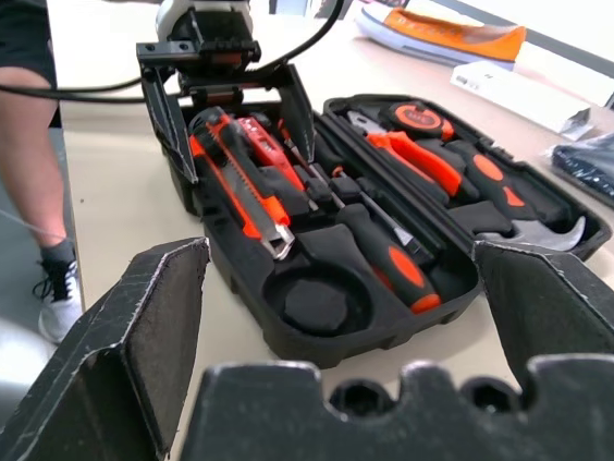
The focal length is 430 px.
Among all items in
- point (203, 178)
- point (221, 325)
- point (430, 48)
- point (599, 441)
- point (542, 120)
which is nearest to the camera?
point (599, 441)

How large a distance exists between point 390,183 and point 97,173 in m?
0.205

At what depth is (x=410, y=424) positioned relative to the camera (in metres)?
0.043

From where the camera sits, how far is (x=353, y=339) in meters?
0.200

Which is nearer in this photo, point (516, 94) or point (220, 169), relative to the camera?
point (220, 169)

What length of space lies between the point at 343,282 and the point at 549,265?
0.168 m

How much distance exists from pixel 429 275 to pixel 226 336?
127 mm

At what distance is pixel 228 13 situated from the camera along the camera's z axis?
0.283 meters

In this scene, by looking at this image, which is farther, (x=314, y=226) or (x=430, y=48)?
(x=430, y=48)

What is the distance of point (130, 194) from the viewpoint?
0.288 metres

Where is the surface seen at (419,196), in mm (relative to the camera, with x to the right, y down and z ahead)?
(78, -24, 297)

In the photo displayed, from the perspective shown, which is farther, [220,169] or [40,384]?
[220,169]

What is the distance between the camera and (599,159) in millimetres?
432

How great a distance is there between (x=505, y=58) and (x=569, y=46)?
0.219 m

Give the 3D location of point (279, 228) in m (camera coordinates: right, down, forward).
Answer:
(-0.016, -0.001, 0.254)

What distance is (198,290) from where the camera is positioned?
0.095 m

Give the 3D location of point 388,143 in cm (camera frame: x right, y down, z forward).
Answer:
(6.8, -7.3, 35.7)

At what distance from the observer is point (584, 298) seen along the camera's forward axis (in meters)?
0.064

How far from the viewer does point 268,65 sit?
1.051 feet

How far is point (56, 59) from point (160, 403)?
0.478 meters

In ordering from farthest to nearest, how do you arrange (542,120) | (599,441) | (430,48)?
(430,48) > (542,120) > (599,441)

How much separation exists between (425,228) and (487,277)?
0.190 m

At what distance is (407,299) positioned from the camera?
23.2cm
